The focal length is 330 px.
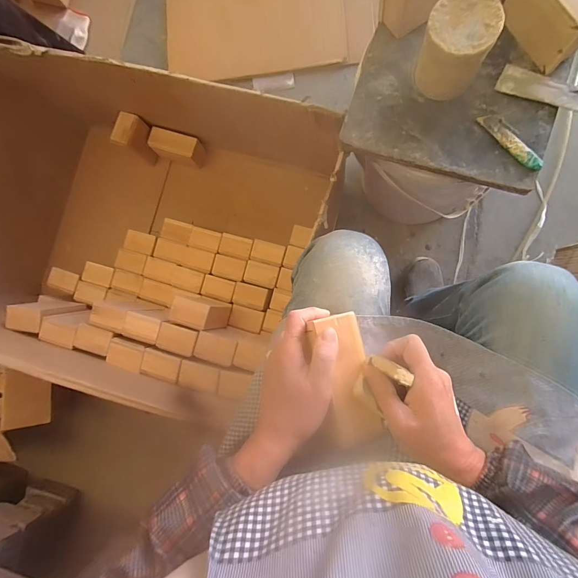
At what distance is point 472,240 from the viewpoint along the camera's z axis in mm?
783

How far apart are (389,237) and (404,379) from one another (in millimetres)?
595

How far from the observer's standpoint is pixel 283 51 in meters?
0.905

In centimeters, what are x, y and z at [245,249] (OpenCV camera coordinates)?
(-9.9, -9.3, 77.3)

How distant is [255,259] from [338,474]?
1.796 ft

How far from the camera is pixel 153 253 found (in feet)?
2.671

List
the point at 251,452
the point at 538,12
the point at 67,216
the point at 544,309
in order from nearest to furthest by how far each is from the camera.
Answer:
the point at 251,452 → the point at 544,309 → the point at 538,12 → the point at 67,216

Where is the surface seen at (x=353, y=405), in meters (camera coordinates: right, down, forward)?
(0.064, 0.114, 0.328)

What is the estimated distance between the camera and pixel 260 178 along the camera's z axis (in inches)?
36.01

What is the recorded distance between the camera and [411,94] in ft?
1.560

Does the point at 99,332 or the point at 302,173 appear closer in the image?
the point at 99,332

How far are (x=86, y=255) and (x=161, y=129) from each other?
0.454 metres

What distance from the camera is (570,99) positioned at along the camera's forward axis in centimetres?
42.7

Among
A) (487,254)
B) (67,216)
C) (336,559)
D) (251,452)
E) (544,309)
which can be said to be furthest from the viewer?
(67,216)

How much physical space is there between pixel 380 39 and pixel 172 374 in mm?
658

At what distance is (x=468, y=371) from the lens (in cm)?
39.5

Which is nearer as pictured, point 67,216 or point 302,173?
point 302,173

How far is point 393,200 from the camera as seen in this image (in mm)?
818

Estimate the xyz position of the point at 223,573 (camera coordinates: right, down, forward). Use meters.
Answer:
(-0.037, 0.161, 0.193)

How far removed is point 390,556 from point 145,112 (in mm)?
963

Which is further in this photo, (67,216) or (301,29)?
(67,216)

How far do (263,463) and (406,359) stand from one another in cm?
16.4

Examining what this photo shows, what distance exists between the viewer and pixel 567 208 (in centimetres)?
74.3
